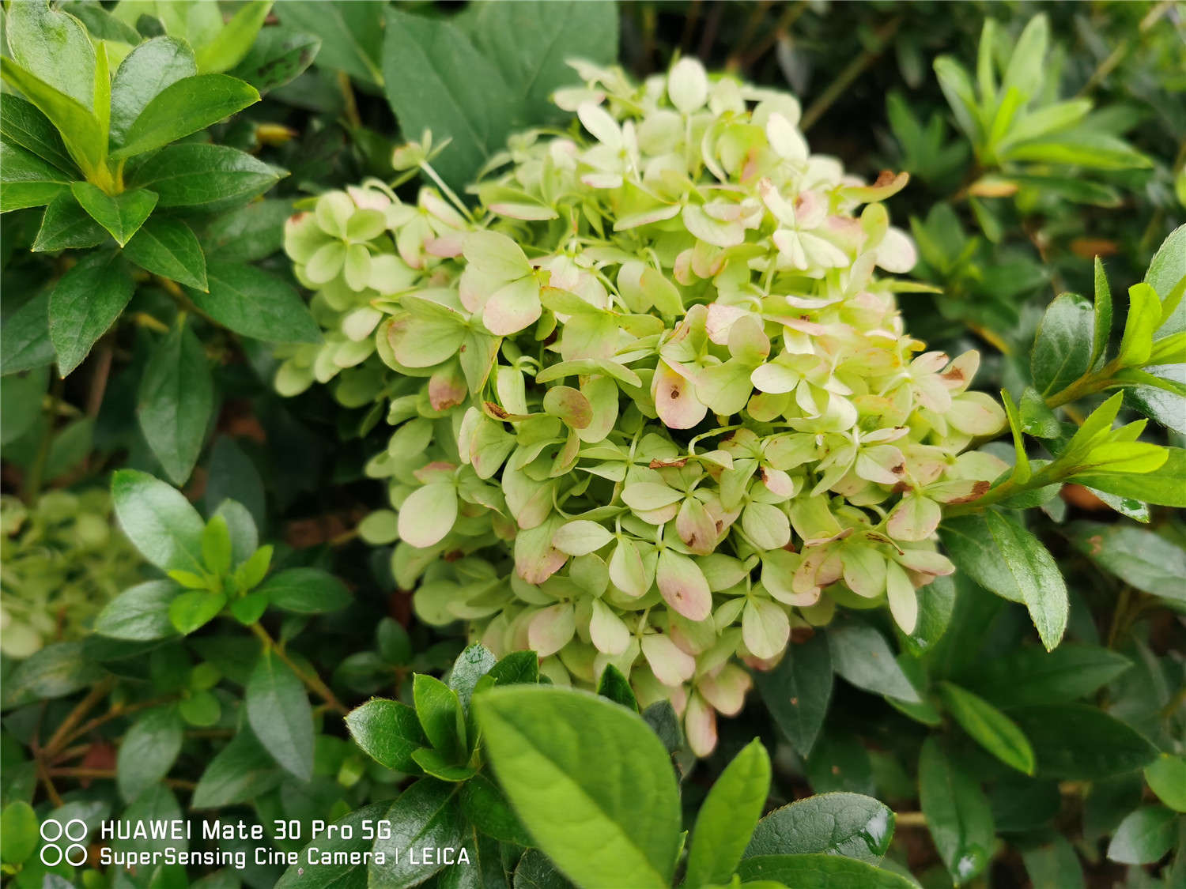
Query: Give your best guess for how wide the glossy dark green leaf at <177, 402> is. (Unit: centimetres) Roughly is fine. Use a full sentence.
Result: The span of the glossy dark green leaf at <177, 402> from edge to edge is 2 cm.
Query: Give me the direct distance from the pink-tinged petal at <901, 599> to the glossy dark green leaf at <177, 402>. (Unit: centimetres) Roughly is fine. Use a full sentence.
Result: The segment joining the pink-tinged petal at <901, 599> and the glossy dark green leaf at <177, 402> has a length of 21 cm.
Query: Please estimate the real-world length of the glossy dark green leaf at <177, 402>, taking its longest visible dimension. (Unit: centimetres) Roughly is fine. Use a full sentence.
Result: Judging from the image, the glossy dark green leaf at <177, 402> is about 5 cm long.
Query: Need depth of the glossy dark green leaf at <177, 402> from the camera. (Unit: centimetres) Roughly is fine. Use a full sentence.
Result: The distance between the lens and the glossy dark green leaf at <177, 402> is 32 cm.
